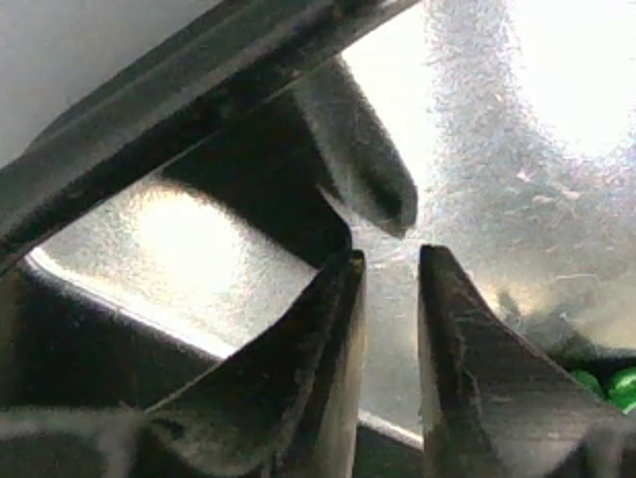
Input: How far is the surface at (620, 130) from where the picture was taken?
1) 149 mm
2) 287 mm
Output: 1
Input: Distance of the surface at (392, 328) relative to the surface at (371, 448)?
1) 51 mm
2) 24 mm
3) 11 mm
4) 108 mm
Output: 1
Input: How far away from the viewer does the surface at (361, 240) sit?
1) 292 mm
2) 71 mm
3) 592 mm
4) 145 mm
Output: 4
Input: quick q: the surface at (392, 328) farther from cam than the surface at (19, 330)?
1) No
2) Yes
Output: 2
